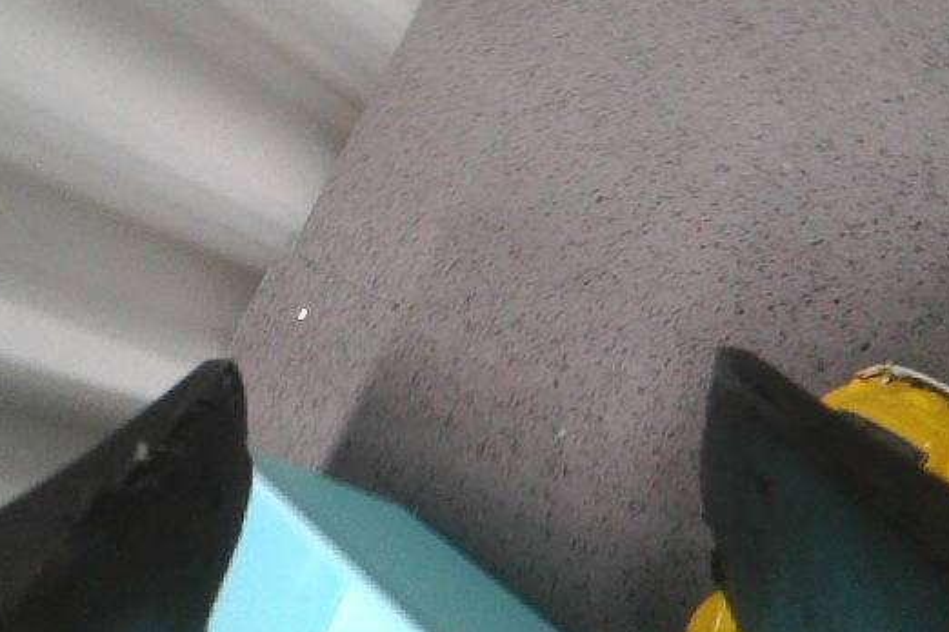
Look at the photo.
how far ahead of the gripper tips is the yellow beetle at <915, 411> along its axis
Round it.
0.11 metres

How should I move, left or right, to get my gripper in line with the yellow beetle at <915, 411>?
right

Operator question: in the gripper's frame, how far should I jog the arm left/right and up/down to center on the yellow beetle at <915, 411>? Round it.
0.12 metres right, 0.06 metres down

